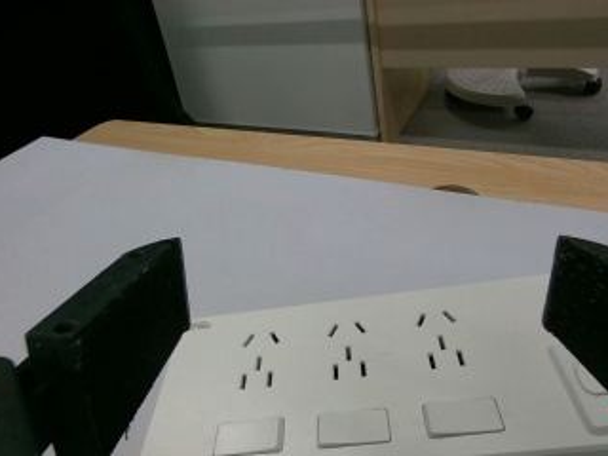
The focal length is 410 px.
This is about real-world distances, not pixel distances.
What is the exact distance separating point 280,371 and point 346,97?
4.597ft

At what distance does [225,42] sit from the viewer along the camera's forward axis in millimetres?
1546

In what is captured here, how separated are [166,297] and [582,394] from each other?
16.1cm

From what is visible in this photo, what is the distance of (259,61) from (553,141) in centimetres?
110.0

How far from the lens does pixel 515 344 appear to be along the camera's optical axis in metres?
0.18

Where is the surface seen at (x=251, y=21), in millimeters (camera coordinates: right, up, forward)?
(-181, 724, 1456)

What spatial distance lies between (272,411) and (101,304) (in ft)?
0.43

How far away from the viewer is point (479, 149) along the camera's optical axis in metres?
1.46

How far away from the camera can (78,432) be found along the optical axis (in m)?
0.06

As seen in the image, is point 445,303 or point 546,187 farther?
point 546,187

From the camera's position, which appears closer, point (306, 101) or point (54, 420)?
point (54, 420)

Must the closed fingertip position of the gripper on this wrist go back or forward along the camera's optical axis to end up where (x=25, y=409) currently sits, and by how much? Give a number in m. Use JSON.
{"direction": "back", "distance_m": 0.059}

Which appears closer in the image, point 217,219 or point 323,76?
point 217,219

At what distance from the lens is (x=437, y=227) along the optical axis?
28.5 cm

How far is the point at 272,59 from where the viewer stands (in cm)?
150.7

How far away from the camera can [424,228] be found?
28.6cm

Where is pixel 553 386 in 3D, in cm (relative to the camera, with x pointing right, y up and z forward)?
(10.2, -6.5, 16.1)

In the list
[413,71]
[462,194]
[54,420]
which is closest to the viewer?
[54,420]

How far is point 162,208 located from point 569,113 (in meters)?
1.69

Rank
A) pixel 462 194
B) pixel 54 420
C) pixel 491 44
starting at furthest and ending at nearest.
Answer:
1. pixel 491 44
2. pixel 462 194
3. pixel 54 420

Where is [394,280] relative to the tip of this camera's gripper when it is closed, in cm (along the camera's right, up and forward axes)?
(4.1, -2.6, 14.4)

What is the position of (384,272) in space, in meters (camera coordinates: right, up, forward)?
(0.052, -0.029, 0.262)

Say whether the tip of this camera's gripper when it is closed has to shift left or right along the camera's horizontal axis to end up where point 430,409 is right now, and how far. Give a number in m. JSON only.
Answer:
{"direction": "right", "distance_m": 0.035}

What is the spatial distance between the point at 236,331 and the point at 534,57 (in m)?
1.31

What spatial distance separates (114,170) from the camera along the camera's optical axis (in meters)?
0.46

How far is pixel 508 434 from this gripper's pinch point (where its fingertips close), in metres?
0.10

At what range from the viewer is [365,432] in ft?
0.54
